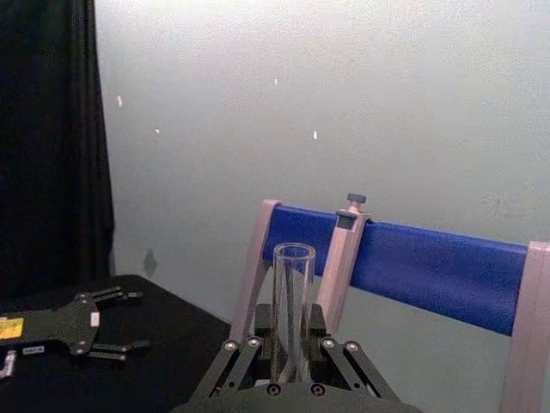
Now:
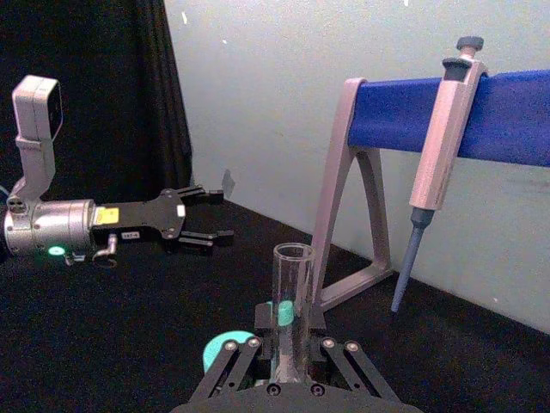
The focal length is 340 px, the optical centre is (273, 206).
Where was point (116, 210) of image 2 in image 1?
[20, 321]
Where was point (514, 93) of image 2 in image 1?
[389, 240]
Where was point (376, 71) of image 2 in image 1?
[292, 185]
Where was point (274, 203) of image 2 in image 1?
[196, 289]
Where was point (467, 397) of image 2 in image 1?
out of view
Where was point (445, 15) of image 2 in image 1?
[345, 152]
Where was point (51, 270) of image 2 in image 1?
out of view
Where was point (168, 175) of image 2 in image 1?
[84, 250]
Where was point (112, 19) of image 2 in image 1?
[41, 93]
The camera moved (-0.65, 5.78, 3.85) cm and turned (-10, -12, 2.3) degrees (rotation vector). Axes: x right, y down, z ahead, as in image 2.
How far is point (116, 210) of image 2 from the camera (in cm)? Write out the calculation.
In image 1: (20, 321)
Lens distortion: small
Without the rotation = (20, 321) rotated by (10, 12, -2.3) degrees = (127, 256)
Parallax in y = 256 - 210 = 46 px
Pixels from centre = 256 - 206 = 50 px
Depth = (focal length * move down - pixels from centre * move ahead) / parallax = (340 * 5.78 - 50 * 3.85) / 46 = (1965.2 - 192.5) / 46 = 1772.7 / 46 = 38.5 cm
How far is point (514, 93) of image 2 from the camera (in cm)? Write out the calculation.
In image 1: (389, 240)
Lens distortion: small
Without the rotation = (389, 240) rotated by (10, 12, -2.3) degrees = (476, 174)
Parallax in y = 174 - 93 = 81 px
Pixels from centre = 174 - 206 = -32 px
Depth = (focal length * move down - pixels from centre * move ahead) / parallax = (340 * 5.78 - (-32) * 3.85) / 81 = (1965.2 - (-123.2)) / 81 = 2088.4 / 81 = 25.8 cm
